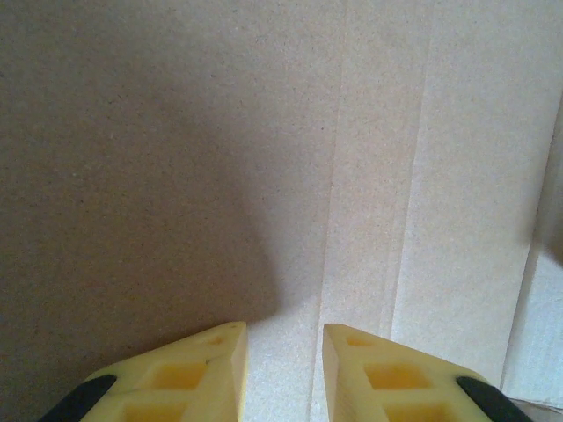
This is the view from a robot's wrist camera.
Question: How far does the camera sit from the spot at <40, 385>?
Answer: About 71 mm.

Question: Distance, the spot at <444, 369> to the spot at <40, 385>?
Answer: About 82 mm.

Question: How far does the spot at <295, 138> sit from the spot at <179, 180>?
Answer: About 34 mm.

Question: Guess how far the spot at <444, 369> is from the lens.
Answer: About 67 mm.

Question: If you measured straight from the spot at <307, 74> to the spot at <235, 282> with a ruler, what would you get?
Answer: About 60 mm.

